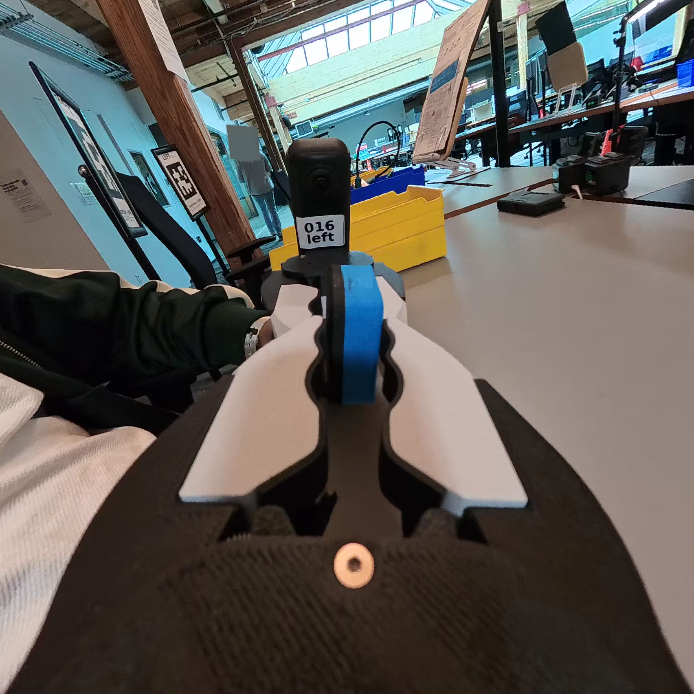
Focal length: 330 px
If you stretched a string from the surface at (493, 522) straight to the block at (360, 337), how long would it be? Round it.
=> 0.08 m
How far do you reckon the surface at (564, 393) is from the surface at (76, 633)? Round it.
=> 0.26 m
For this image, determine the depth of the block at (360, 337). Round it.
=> 0.13 m
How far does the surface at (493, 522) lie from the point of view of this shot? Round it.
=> 0.06 m
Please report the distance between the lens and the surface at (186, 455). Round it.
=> 0.07 m
